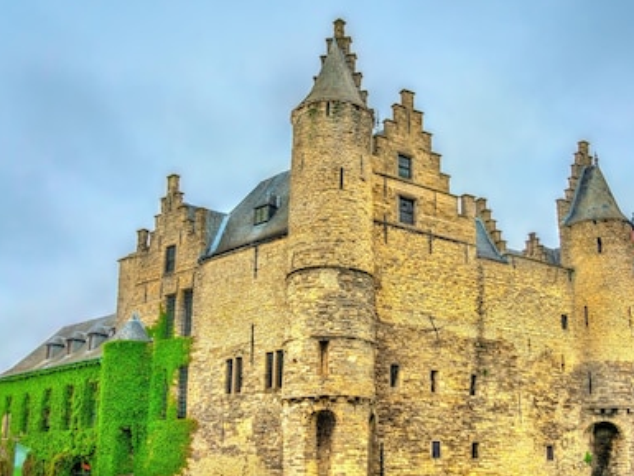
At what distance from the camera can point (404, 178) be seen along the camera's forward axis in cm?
3798

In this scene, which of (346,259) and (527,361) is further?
(527,361)

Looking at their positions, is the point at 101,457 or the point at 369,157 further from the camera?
the point at 101,457

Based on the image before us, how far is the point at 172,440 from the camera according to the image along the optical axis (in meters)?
39.7

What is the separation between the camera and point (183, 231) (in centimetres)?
4307

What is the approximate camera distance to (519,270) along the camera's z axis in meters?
40.7

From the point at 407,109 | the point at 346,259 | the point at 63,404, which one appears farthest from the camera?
the point at 63,404

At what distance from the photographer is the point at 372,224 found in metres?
35.5

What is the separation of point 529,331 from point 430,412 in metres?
7.49

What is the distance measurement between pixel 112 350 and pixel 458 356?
16.3 meters

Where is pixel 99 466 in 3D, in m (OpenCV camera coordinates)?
(-9.93, 10.49, 41.93)

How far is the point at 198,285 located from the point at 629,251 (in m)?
20.5

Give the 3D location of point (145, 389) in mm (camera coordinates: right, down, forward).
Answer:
(-7931, 7042, 42368)

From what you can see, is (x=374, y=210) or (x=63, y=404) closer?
(x=374, y=210)

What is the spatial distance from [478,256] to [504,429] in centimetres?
762

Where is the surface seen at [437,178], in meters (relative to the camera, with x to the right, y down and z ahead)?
(5.28, -2.60, 39.09)

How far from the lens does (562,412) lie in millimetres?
40545

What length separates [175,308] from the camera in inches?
1676

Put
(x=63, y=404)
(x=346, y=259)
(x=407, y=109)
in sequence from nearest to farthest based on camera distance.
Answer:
(x=346, y=259), (x=407, y=109), (x=63, y=404)

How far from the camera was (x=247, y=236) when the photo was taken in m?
39.8

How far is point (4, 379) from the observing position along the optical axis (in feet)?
178

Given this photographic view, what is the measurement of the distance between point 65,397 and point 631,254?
98.4 ft

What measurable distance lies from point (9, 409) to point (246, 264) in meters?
23.0
